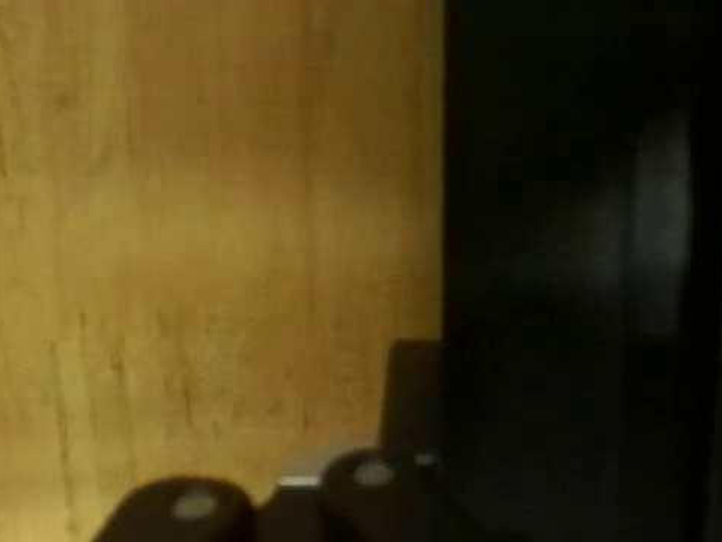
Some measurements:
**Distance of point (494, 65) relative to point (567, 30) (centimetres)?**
1.0cm

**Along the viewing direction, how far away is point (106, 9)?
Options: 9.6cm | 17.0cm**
17.0cm

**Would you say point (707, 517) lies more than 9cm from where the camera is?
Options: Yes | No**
Yes

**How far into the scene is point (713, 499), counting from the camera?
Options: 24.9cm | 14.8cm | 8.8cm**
14.8cm

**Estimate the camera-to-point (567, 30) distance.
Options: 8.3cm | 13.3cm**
13.3cm

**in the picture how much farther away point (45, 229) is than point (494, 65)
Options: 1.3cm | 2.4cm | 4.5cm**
4.5cm

